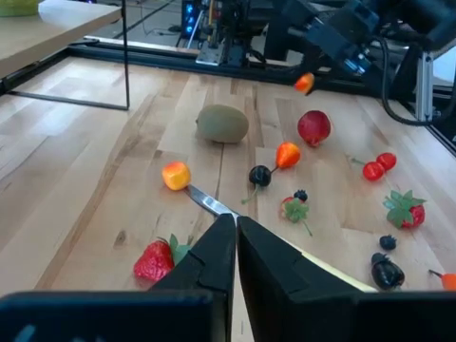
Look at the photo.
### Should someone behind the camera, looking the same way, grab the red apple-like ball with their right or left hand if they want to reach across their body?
left

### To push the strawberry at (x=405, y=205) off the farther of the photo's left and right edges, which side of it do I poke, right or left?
right

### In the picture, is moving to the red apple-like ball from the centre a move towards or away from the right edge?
towards

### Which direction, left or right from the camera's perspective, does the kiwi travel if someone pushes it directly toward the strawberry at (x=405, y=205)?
right

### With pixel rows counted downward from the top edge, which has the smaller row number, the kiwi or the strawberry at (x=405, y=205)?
the kiwi

